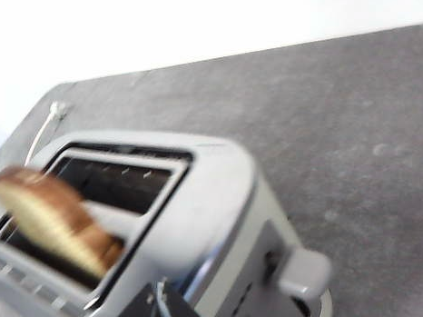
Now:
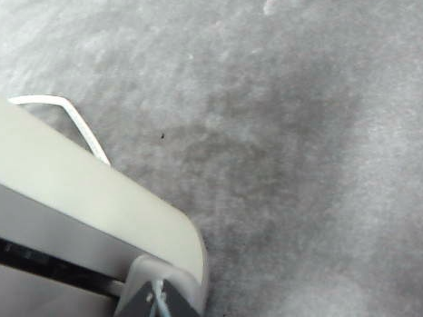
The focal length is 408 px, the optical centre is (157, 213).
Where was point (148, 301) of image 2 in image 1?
on the gripper
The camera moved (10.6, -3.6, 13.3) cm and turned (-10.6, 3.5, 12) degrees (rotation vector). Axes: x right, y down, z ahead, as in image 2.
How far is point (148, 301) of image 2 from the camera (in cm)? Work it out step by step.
In image 1: it moves with the camera, so can't triangulate
Depth by eye ≈ 11.3 cm
